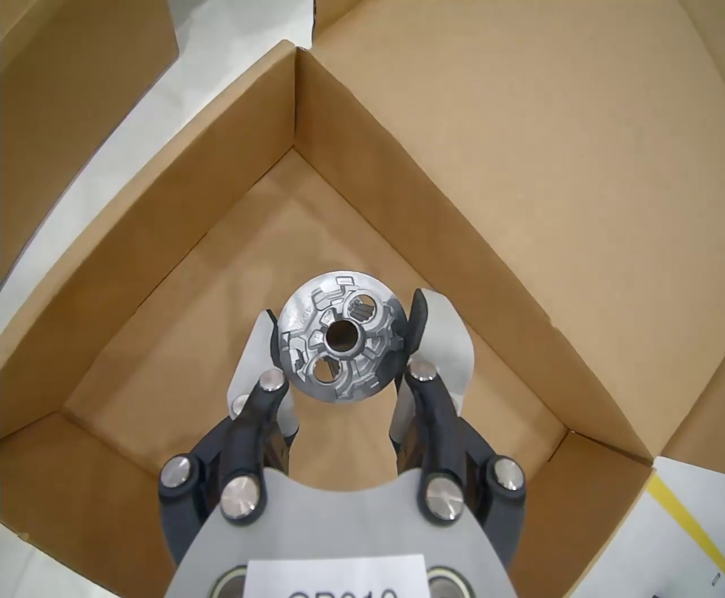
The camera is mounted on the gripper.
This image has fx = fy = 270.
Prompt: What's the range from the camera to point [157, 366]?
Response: 0.16 meters

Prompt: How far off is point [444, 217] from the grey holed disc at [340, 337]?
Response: 0.07 meters

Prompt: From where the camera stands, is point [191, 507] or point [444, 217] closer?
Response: Point [191, 507]

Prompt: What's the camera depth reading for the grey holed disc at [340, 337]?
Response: 0.12 meters

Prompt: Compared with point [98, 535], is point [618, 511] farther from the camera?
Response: Yes

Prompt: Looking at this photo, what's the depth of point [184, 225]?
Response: 0.14 meters

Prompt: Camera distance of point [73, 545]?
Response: 0.11 meters

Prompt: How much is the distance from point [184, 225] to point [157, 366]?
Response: 0.09 meters

